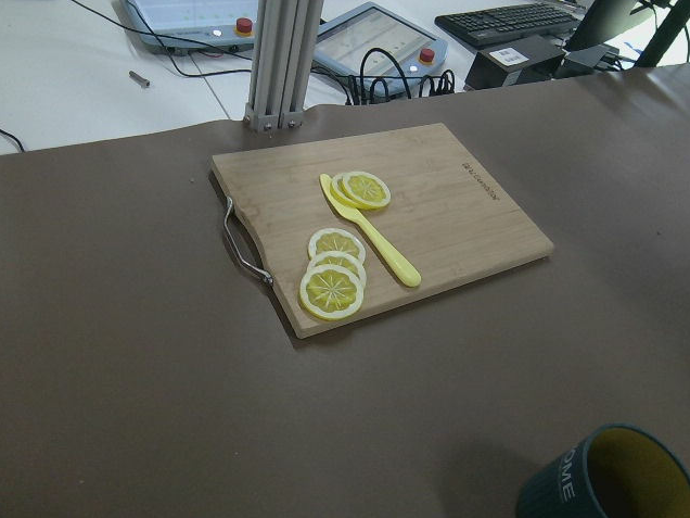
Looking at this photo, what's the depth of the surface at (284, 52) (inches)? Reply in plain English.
The estimated depth of the surface at (284, 52) from the camera is 21.7 inches.

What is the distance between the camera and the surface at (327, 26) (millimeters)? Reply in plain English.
The surface at (327, 26) is at a depth of 1005 millimeters.

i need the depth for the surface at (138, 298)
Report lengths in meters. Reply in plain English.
Measured from the camera, the surface at (138, 298) is 0.437 meters away.

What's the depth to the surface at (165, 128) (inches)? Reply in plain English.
In camera coordinates, the surface at (165, 128) has a depth of 29.3 inches.

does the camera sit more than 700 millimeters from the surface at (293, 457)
nope

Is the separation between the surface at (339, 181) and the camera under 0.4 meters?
nope

